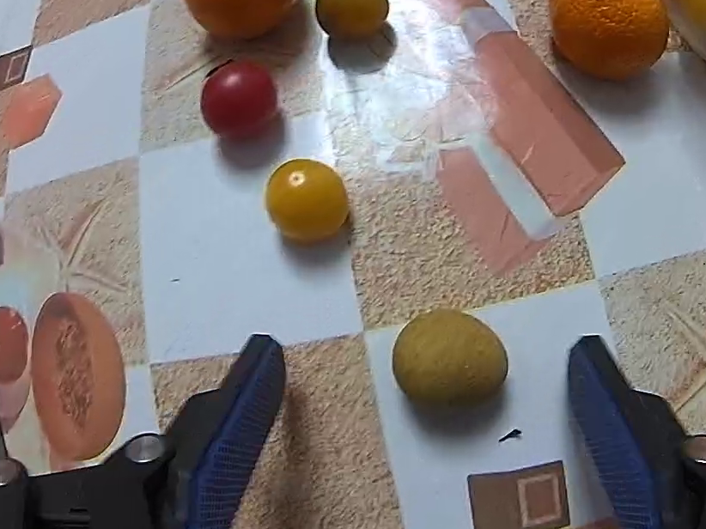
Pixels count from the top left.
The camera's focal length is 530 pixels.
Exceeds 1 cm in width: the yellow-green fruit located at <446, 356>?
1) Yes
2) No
1
